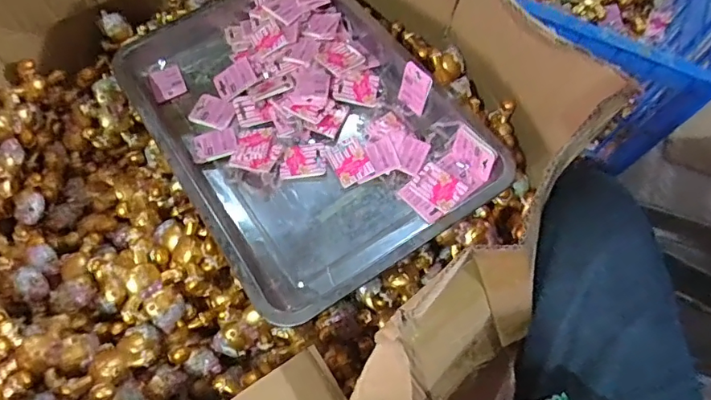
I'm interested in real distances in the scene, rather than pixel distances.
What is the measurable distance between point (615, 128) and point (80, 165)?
925 mm

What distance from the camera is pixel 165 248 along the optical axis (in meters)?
0.62

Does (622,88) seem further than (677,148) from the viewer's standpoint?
No

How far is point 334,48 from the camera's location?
705 mm

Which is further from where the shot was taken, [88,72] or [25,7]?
[88,72]

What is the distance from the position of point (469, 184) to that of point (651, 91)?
458mm

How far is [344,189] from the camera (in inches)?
24.63

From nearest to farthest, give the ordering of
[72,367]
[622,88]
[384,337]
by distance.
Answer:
[384,337]
[622,88]
[72,367]

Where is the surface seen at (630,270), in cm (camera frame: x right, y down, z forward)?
(26.2, 6.7, 48.1)

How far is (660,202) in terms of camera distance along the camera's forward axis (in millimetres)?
1095

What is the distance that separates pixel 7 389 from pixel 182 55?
0.48 m

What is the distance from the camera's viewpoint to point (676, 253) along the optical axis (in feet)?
3.51

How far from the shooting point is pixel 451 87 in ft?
2.39

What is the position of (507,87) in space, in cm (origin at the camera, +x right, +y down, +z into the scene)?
(21.0, -15.7, 69.9)

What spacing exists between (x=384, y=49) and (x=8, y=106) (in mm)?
518

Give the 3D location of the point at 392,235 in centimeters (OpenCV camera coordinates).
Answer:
(4.4, 4.2, 59.8)

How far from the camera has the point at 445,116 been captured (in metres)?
0.65

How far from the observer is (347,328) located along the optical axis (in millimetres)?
577

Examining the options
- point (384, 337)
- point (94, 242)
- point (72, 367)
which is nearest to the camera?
point (384, 337)

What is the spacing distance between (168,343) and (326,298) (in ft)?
0.71

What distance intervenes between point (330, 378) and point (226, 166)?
310 millimetres

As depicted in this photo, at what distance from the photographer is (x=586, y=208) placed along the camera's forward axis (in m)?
0.53
